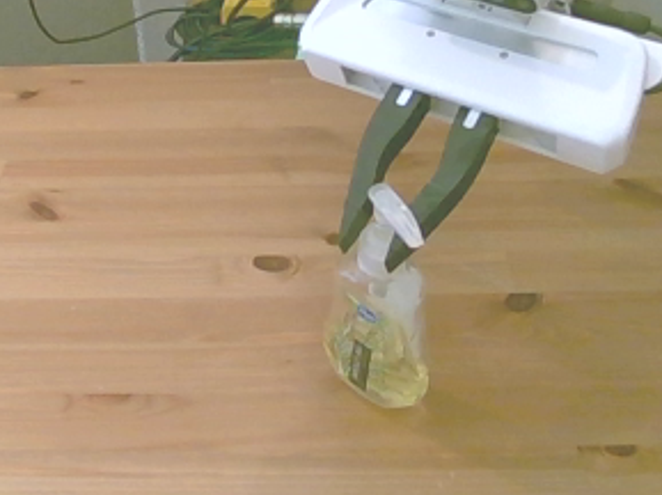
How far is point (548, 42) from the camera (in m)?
0.502
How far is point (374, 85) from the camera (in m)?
0.554
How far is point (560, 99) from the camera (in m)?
0.479
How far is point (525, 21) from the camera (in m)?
0.510
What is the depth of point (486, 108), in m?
0.494
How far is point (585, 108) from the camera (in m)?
0.472
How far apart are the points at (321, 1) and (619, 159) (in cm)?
19.5
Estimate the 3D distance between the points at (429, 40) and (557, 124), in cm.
9.0
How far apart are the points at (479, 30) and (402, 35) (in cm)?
4.4
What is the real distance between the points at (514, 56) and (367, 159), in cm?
9.9
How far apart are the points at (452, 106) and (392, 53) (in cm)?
4.7
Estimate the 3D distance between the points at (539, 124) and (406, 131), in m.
0.072
